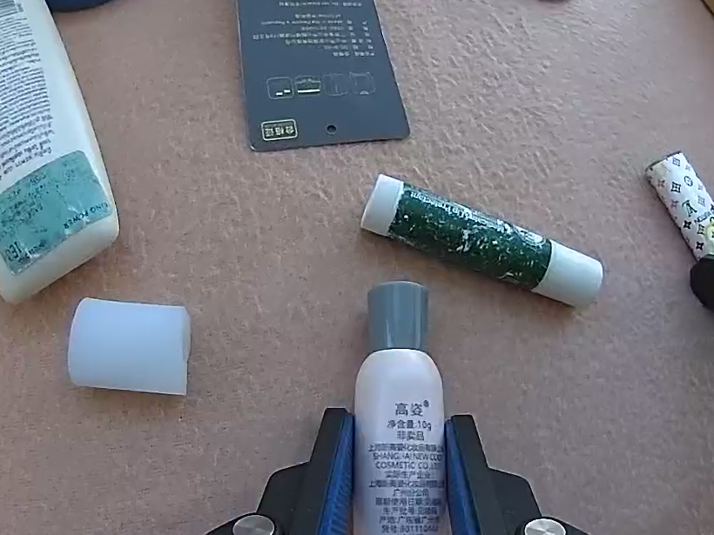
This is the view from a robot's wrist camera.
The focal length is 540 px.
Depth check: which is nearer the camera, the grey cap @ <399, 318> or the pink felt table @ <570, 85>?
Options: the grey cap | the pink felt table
the grey cap
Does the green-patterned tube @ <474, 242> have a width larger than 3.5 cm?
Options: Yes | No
No
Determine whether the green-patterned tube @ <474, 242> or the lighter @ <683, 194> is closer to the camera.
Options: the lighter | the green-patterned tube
the green-patterned tube
